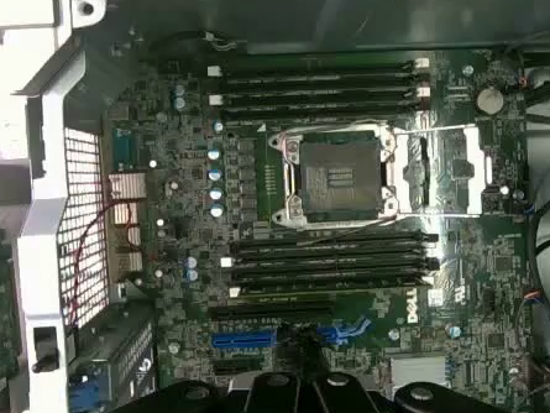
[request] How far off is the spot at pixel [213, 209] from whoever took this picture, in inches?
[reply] 13.8 in
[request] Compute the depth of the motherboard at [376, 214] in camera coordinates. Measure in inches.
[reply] 14.1 in
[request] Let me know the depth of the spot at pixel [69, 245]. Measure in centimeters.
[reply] 24.6 cm
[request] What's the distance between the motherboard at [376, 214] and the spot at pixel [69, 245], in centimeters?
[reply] 21.1 cm
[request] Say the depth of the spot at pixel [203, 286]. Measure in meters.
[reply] 0.360 m
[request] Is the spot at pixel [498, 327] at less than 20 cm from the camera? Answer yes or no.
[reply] no
